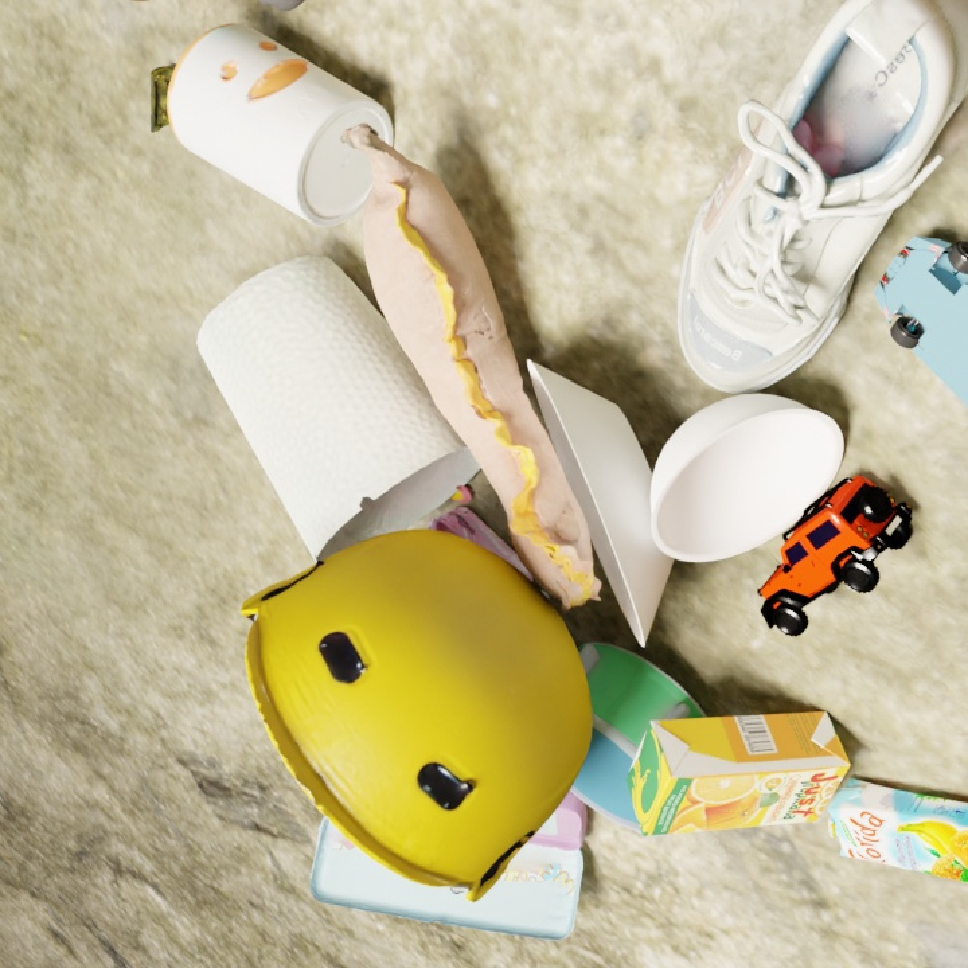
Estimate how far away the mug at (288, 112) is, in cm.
72.8
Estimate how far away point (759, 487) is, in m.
0.62
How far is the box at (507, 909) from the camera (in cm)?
95.6
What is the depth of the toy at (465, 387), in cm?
68.6
